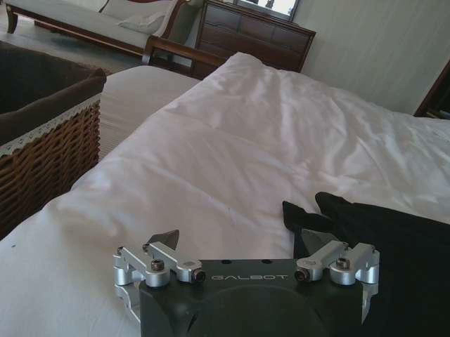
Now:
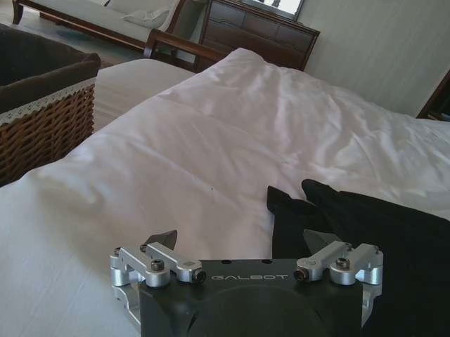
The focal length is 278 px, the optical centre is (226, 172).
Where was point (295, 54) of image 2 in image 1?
[292, 55]
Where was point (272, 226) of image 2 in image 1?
[292, 245]
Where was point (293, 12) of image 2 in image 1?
[288, 13]
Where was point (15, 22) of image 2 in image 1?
[10, 31]
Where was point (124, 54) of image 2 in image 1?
[120, 60]
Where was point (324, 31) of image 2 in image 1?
[320, 31]
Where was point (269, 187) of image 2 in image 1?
[284, 203]
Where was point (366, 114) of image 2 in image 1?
[368, 115]
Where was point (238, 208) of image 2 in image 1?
[255, 227]
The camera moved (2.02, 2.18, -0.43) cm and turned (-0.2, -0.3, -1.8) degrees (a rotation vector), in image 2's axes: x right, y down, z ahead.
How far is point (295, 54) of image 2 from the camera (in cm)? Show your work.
Same point in image 1: (292, 55)
Lens distortion: small
Without the rotation = (292, 55) rotated by (0.2, 0.3, 1.8) degrees = (297, 56)
Disparity in x = 297 - 295 = 2 px, too small to triangulate
Depth by eye ≈ 283.7 cm
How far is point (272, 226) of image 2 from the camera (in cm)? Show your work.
Same point in image 1: (292, 245)
Lens distortion: small
Without the rotation = (292, 245) rotated by (0.2, 0.3, 1.8) degrees = (291, 246)
Disparity in y = 246 - 226 = 20 px
Pixels from centre = 246 - 172 = 74 px
Depth = (focal length × move down - pixels from centre × move ahead) / disparity = (278 × 2.18 - 74 × (-0.43)) / 20 = (606.04 - (-31.82)) / 20 = 637.86 / 20 = 31.9 cm
